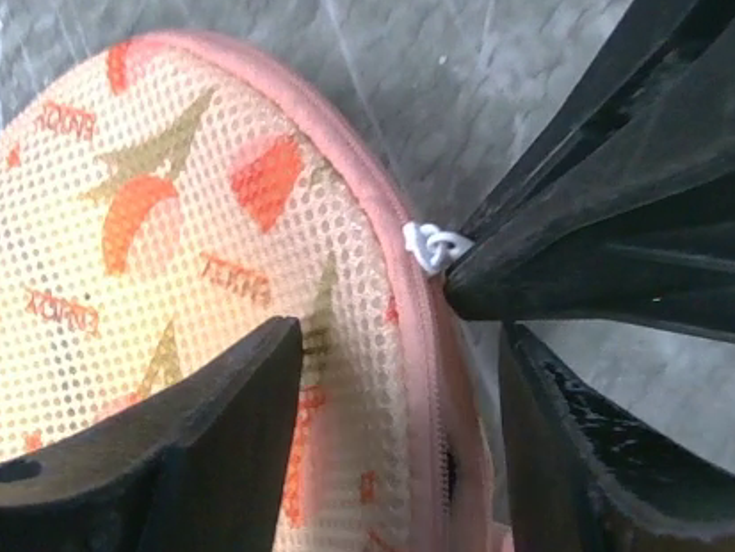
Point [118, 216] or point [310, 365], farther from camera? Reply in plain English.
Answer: Between point [118, 216] and point [310, 365], the object deeper in the scene is point [118, 216].
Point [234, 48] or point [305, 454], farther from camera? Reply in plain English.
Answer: Between point [234, 48] and point [305, 454], the object deeper in the scene is point [234, 48].
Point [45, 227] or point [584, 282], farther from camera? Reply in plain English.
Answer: Between point [45, 227] and point [584, 282], the object deeper in the scene is point [45, 227].
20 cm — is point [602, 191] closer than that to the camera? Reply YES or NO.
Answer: YES.
